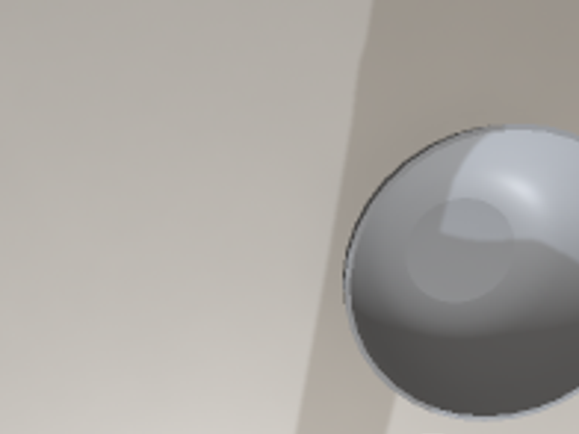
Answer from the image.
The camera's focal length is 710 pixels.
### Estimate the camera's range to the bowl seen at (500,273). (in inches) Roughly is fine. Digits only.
18

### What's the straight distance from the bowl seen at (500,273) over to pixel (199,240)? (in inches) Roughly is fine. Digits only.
7

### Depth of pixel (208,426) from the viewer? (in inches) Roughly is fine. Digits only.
18

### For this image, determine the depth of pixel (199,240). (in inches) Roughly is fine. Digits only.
17

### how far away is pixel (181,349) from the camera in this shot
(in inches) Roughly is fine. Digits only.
17

